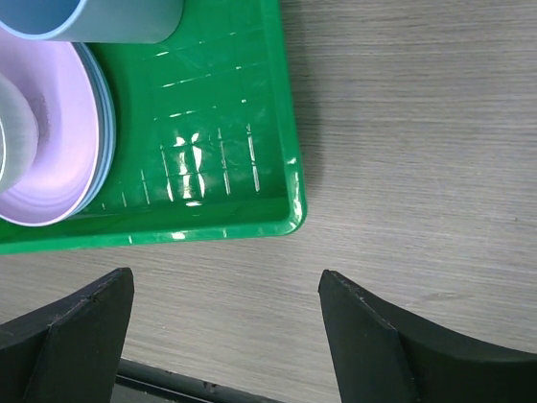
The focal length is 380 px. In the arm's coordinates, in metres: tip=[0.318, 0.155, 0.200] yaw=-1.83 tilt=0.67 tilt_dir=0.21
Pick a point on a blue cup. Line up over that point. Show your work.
Blue cup: pixel (94, 21)
Spot straight below the gripper: (286, 209)
Offset right in the picture ≈ -0.101 m
Offset up in the picture ≈ 0.112 m
Picture right, in the arm's axes = (cos(yaw), sin(yaw)) = (cos(-1.83), sin(-1.83)) = (-0.256, -0.967)
Picture up, in the arm's axes = (-sin(yaw), cos(yaw)) = (0.967, -0.256)
Move = offset right · picture right + offset up · picture up = -0.101 · (-0.256, -0.967) + 0.112 · (0.967, -0.256) = (0.134, 0.069) m
New position = tip + move = (0.318, 0.155) + (0.134, 0.069) = (0.452, 0.224) m
Length of the move = √(0.134² + 0.069²) = 0.151 m
Lined up before the move (within 0.02 m)? 0.151 ≥ 0.02, so no
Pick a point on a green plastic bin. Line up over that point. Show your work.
Green plastic bin: pixel (207, 167)
Spot straight below the gripper: (286, 209)
Offset right in the picture ≈ -0.083 m
Offset up in the picture ≈ 0.018 m
Picture right, in the arm's axes = (cos(yaw), sin(yaw)) = (cos(-1.83), sin(-1.83)) = (-0.256, -0.967)
Picture up, in the arm's axes = (-sin(yaw), cos(yaw)) = (0.967, -0.256)
Move = offset right · picture right + offset up · picture up = -0.083 · (-0.256, -0.967) + 0.018 · (0.967, -0.256) = (0.039, 0.076) m
New position = tip + move = (0.318, 0.155) + (0.039, 0.076) = (0.357, 0.231) m
Length of the move = √(0.039² + 0.076²) = 0.085 m
Lined up before the move (within 0.02 m)? 0.085 ≥ 0.02, so no
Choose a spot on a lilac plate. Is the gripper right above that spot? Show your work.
Lilac plate: pixel (48, 71)
Spot straight below the gripper: (286, 209)
Offset right in the picture ≈ -0.223 m
Offset up in the picture ≈ 0.100 m
Picture right, in the arm's axes = (cos(yaw), sin(yaw)) = (cos(-1.83), sin(-1.83)) = (-0.256, -0.967)
Picture up, in the arm's axes = (-sin(yaw), cos(yaw)) = (0.967, -0.256)
Move = offset right · picture right + offset up · picture up = -0.223 · (-0.256, -0.967) + 0.100 · (0.967, -0.256) = (0.154, 0.190) m
New position = tip + move = (0.318, 0.155) + (0.154, 0.190) = (0.472, 0.345) m
Length of the move = √(0.154² + 0.190²) = 0.245 m
Lined up (within 0.02 m)? 0.245 ≥ 0.02, so no
